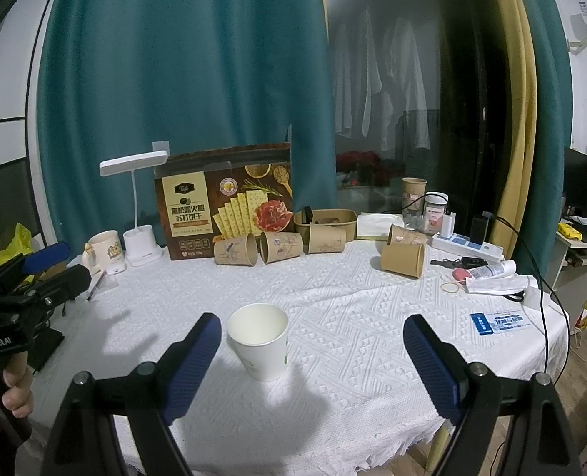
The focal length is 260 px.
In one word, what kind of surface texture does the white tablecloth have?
Quilted
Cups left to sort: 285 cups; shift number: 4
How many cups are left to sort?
285 cups
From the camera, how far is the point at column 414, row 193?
Close to 0.673 m.
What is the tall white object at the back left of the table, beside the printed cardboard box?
A desk lamp
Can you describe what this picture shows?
A robot gripper with dark jaws reaches toward a white paper cup on a cloth-covered table, with brown cups, a printed box and other items along the back in front of teal curtains.
